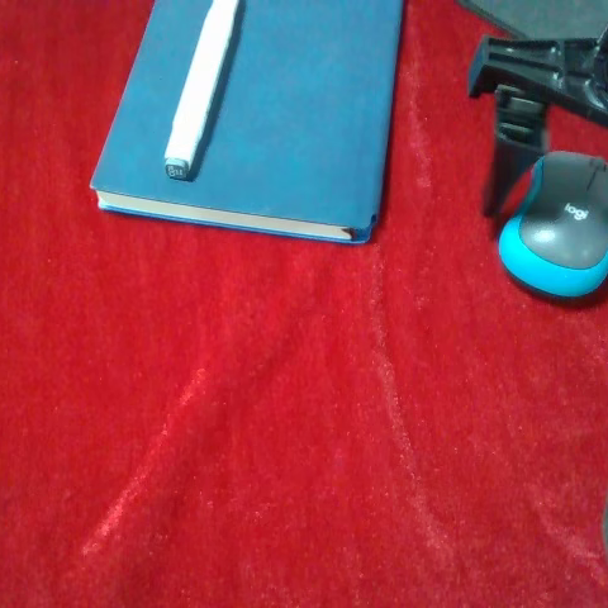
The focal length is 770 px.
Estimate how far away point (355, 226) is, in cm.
41.0
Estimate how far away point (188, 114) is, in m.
0.434
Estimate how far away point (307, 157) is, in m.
0.434
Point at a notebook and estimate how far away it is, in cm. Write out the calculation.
Pixel: (291, 161)
Edge pixels: (123, 93), (389, 123)
Apparent size = √((389 − 123)² + (123 − 93)²) = 268 px
Actual size ≈ 15.7 cm
Depth = focal length × actual size ÷ apparent size = 770 × 15.7 ÷ 268 = 45.1 cm
